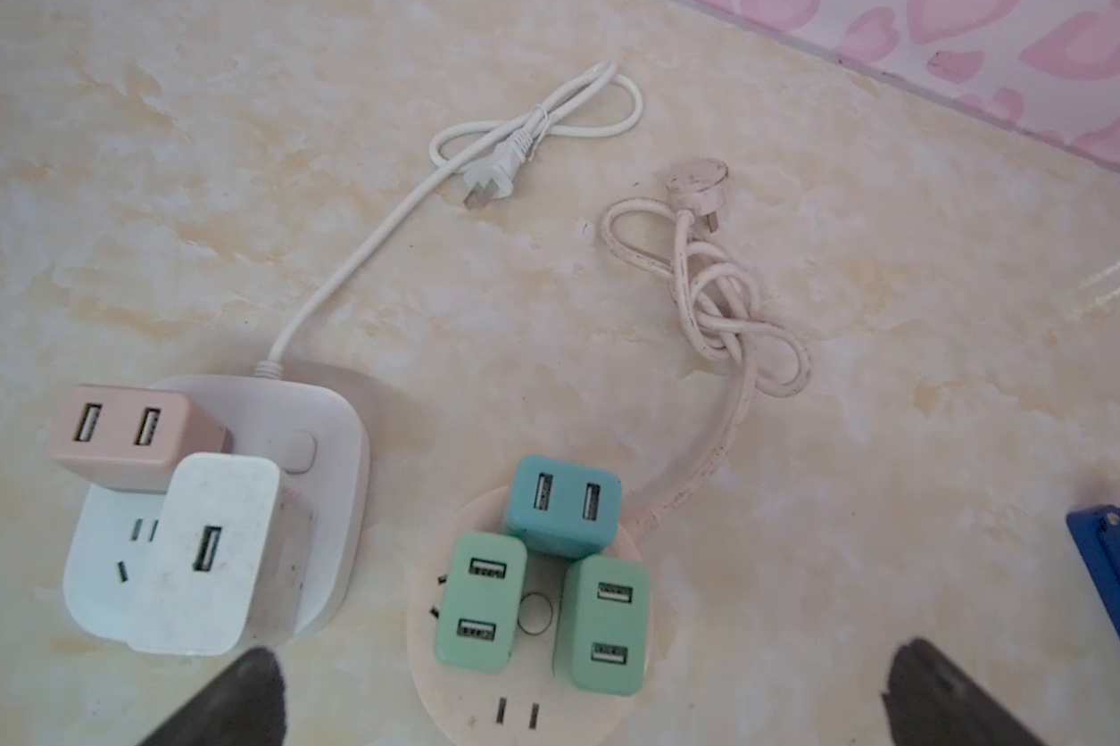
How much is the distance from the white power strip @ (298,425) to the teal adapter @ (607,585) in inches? Just about 5.8 inches.
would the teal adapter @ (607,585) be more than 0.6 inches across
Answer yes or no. yes
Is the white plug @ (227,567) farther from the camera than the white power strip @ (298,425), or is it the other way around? The white power strip is the farther one.
